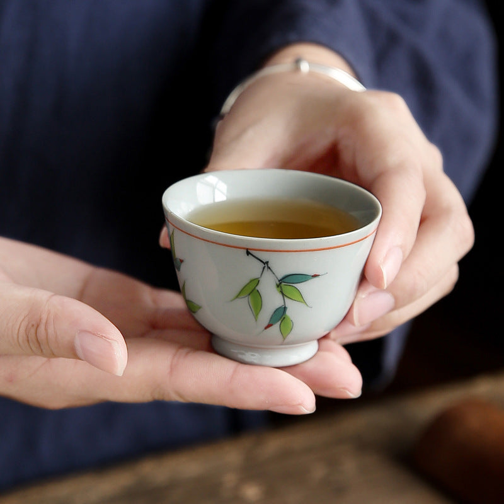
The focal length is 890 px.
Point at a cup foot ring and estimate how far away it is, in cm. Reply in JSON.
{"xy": [266, 353], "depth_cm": 30.0}
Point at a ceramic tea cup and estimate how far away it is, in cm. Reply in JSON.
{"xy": [263, 269], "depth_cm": 26.9}
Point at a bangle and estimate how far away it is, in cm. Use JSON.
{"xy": [288, 68], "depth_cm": 36.1}
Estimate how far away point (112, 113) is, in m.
0.42
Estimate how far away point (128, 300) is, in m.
0.34
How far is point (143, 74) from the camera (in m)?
0.42
